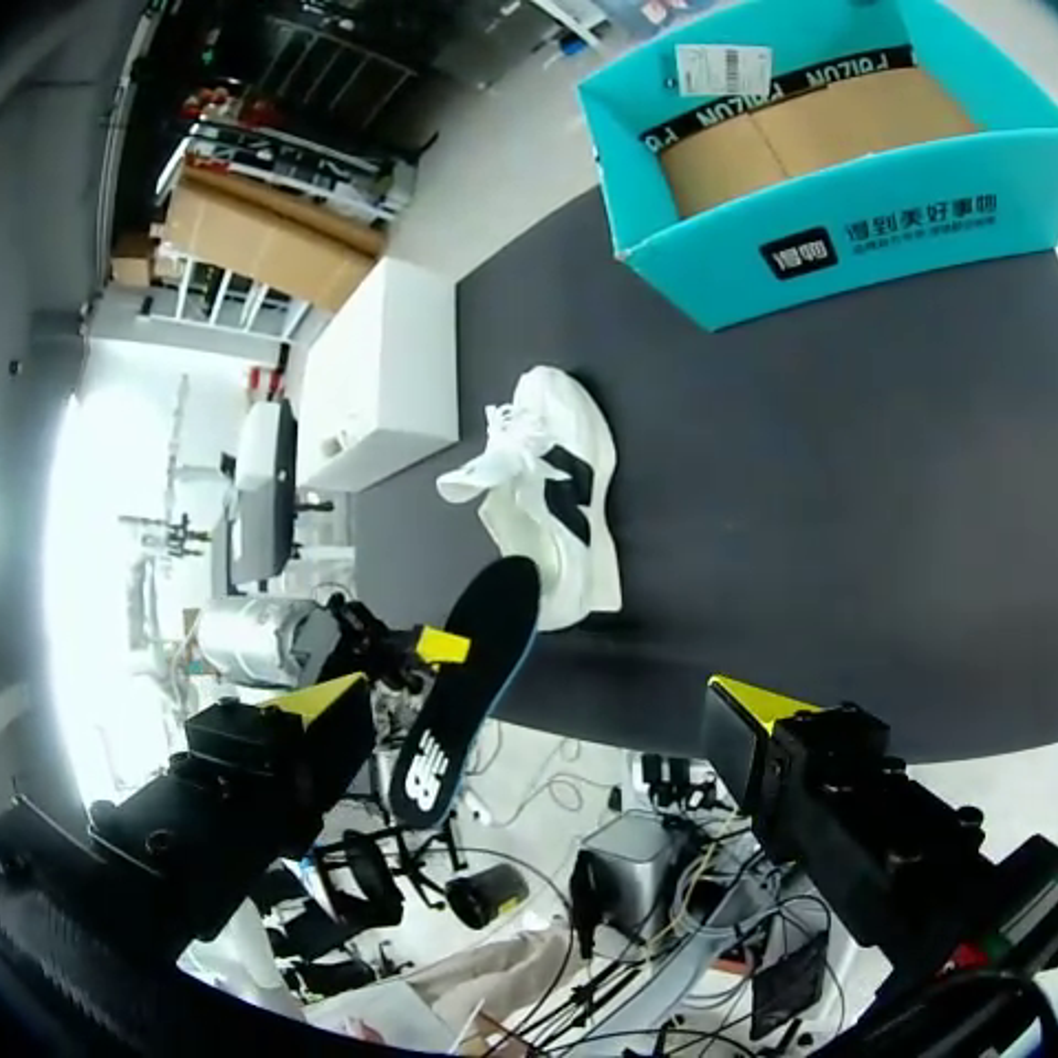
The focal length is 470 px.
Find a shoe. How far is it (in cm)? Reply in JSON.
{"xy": [545, 468], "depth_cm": 45.1}
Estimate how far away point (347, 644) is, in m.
0.384
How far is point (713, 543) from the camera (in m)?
0.407
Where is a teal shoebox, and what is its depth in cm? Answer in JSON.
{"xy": [765, 197], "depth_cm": 22.3}
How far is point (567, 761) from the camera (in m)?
1.477
